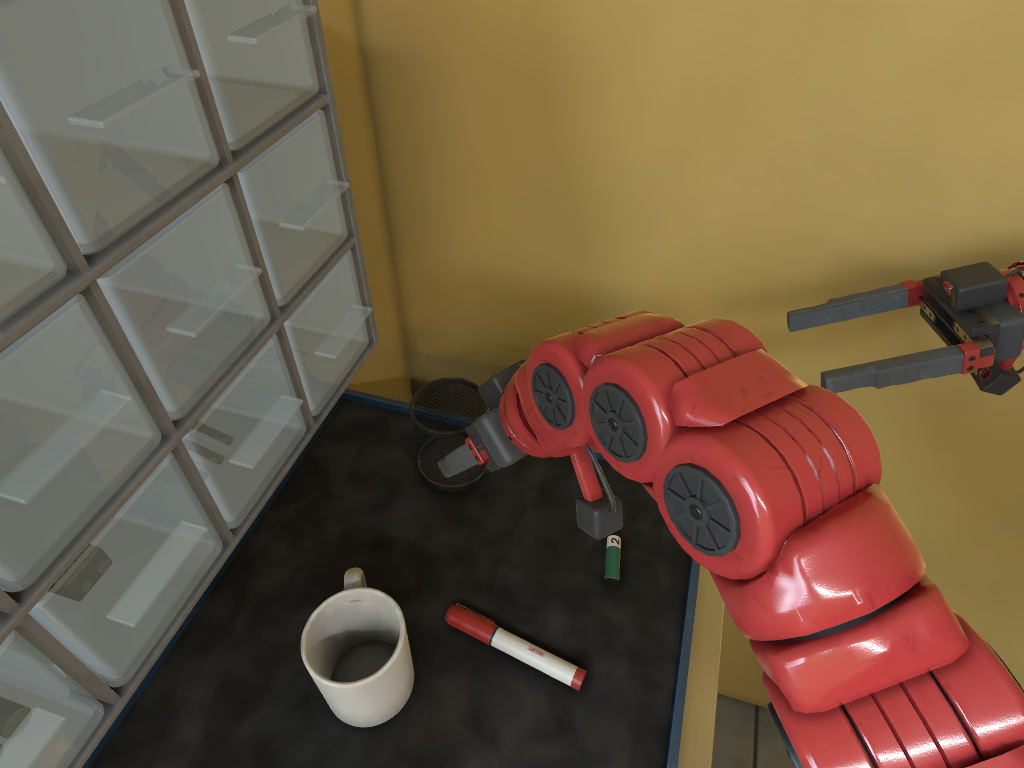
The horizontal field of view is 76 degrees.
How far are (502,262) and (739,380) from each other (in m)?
0.594

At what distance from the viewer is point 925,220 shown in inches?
26.01

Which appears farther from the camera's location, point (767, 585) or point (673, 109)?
point (673, 109)

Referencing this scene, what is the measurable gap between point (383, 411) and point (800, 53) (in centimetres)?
57.9

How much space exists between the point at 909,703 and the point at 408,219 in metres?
0.748

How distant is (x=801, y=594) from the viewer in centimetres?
25.3

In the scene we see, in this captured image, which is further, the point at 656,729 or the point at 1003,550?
the point at 1003,550

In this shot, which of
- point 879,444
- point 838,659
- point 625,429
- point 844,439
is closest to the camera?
point 838,659

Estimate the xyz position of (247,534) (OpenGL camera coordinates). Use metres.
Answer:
(-0.275, -0.156, -0.676)

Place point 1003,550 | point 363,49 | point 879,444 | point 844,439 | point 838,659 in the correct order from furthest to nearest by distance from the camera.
point 1003,550 > point 879,444 > point 363,49 > point 844,439 > point 838,659

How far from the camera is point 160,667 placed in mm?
581

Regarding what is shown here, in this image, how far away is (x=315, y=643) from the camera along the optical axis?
52.5 centimetres

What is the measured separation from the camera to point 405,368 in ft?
3.411

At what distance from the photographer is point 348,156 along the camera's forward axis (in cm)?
73.6

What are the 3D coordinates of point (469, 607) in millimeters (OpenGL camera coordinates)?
(-41, -214, -623)

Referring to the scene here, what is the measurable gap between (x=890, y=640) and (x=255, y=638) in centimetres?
53.7

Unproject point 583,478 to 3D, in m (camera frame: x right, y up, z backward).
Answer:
(0.048, -0.063, -0.437)

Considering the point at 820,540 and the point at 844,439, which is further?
the point at 844,439

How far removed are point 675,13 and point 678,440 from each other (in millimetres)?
494

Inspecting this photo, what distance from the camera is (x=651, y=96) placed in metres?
0.658

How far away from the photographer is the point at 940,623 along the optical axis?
245 millimetres

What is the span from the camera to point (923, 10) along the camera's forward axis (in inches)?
21.56

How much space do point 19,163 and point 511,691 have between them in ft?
1.688
